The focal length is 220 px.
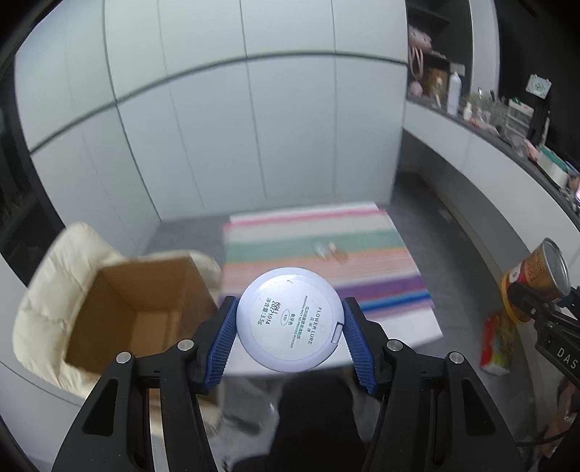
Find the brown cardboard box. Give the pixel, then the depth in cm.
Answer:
(145, 309), 55.4 cm

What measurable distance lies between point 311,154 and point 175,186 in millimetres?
966

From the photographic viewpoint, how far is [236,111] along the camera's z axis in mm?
1077

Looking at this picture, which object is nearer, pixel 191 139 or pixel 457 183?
pixel 191 139

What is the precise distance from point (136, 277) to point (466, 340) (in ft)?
4.469

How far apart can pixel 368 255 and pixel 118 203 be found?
1.423 metres

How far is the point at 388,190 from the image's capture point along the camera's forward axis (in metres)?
1.464

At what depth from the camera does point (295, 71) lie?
920mm

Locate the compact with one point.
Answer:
(290,320)

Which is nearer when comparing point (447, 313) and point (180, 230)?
point (447, 313)

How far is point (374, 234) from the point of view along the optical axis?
68.5cm

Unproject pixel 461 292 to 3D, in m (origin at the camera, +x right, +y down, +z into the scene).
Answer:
(0.981, 0.254, 0.966)

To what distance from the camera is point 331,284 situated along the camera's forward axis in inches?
22.39

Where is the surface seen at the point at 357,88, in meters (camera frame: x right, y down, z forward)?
(0.386, -0.887, 0.976)

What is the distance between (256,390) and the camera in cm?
63.0

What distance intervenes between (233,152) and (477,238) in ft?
5.769

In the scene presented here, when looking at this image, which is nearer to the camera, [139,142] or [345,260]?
[345,260]

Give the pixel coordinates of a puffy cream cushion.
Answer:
[54,283]

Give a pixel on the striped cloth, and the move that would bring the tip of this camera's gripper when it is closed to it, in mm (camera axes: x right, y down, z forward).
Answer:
[319,261], offset (88, 7, 494)

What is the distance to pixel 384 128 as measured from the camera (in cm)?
114.3

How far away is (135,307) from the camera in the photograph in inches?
21.46
